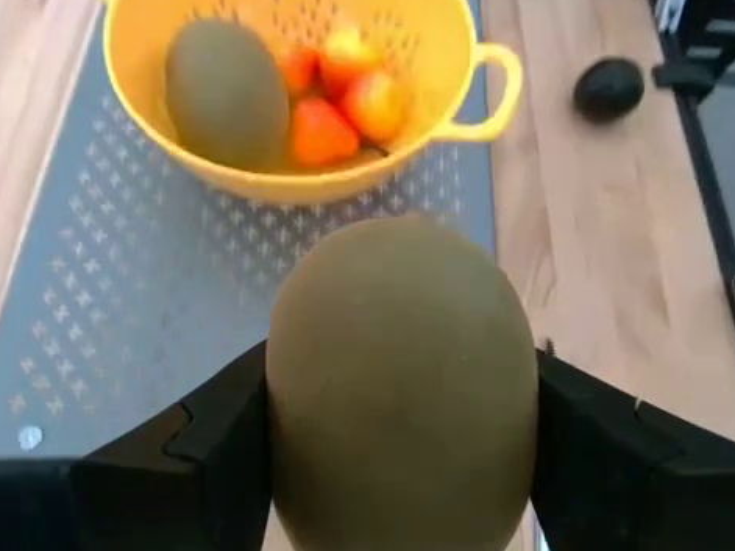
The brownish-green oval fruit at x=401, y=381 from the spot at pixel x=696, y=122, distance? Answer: Just about 56.3cm.
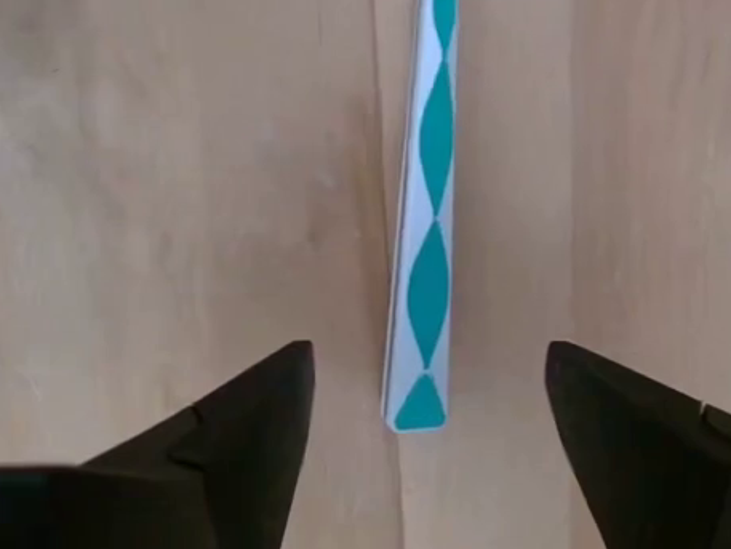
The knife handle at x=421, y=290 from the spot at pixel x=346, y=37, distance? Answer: Just about 6.2cm.
